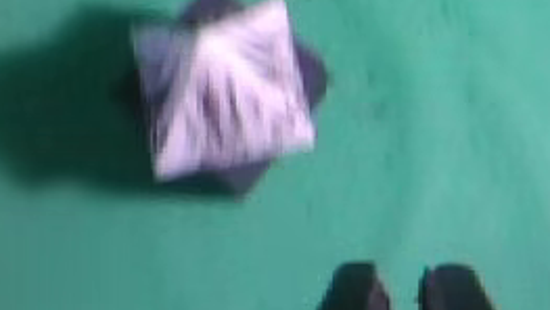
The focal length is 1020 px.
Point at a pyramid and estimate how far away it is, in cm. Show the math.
Pixel: (222, 84)
Endpoints: (144, 106), (299, 72)
Size in pixels = √((299 - 144)² + (106 - 72)²) = 159 px
True size ≈ 5.8 cm
Distance from the camera = focal length × true size / size in pixels = 1020 × 5.8 / 159 = 37.2 cm
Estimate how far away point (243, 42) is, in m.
0.366
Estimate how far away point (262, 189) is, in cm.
44.0
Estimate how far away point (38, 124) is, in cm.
44.5
